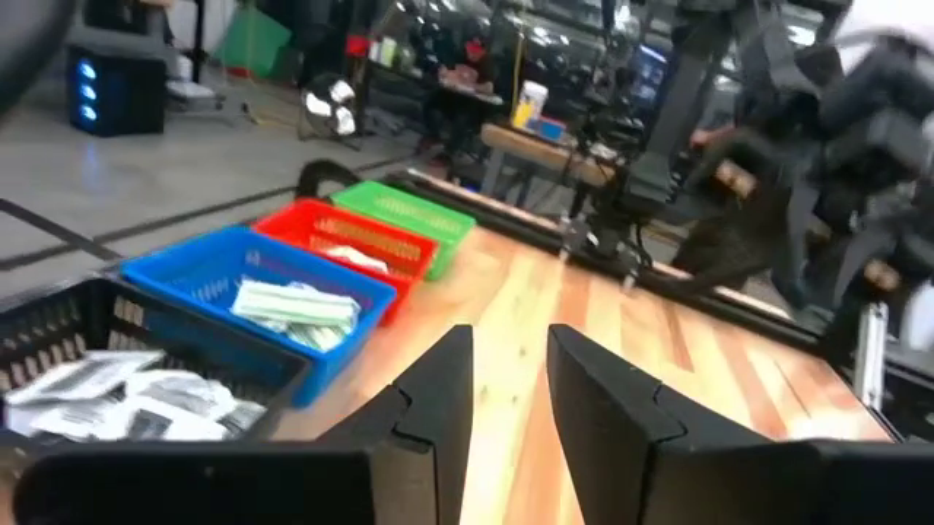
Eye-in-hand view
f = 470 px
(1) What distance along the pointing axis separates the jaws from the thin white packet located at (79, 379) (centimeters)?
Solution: The thin white packet located at (79, 379): 13.2 centimeters.
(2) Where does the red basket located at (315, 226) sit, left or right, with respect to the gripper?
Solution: That's left.
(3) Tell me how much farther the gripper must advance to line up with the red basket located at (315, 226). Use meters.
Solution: Close to 0.400 meters.
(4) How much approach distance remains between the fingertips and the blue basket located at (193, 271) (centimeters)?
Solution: 23.9 centimeters in the pointing direction.
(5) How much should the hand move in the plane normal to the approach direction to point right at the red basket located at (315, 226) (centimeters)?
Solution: The gripper should go 17.9 centimeters left and 7.9 centimeters down.
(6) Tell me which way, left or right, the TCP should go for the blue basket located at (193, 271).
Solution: For the blue basket located at (193, 271), it's left.
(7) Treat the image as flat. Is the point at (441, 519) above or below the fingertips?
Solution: The point at (441, 519) appears below the fingertips in the image.
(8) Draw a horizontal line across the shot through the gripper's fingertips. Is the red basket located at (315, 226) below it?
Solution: No.
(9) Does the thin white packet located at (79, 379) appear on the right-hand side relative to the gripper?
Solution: No.
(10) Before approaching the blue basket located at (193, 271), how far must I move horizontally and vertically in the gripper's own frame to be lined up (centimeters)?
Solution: Shift 22.3 centimeters left and 7.1 centimeters down.
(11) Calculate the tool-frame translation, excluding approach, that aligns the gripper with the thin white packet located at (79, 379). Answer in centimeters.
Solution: You'd move 23.5 centimeters left and 9.7 centimeters down.
